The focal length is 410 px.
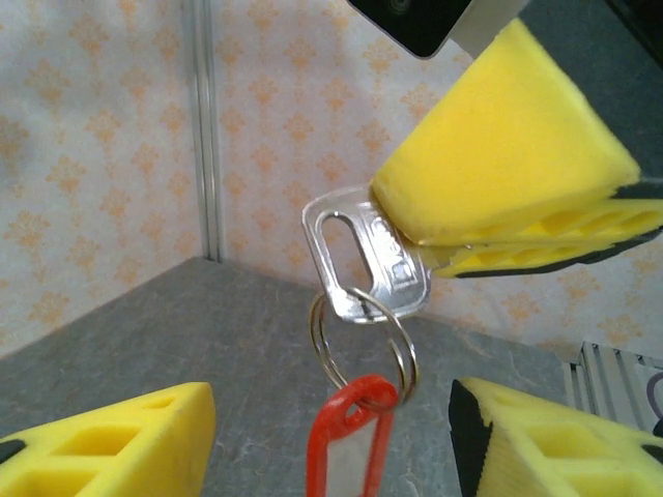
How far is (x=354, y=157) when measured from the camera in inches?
27.85

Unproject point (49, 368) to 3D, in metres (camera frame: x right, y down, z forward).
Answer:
(-0.367, 0.157, 0.534)

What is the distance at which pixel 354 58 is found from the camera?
64.9cm

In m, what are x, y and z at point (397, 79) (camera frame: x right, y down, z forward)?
(0.111, -0.266, 0.633)

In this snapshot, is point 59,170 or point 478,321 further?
point 478,321

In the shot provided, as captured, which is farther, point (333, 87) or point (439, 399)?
point (333, 87)

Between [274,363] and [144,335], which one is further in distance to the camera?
[144,335]

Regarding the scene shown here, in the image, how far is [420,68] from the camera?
0.615 meters

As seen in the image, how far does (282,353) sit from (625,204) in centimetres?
55.4

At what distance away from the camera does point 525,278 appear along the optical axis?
65.2 cm

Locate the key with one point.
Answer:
[361, 257]

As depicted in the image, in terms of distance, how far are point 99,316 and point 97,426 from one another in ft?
2.179

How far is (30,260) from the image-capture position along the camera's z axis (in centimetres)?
56.3

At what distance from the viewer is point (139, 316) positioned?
25.69 inches

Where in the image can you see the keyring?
(352, 399)

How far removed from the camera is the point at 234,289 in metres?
0.750

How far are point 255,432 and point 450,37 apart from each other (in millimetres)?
442

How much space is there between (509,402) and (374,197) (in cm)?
4.7

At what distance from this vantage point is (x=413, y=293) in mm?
70
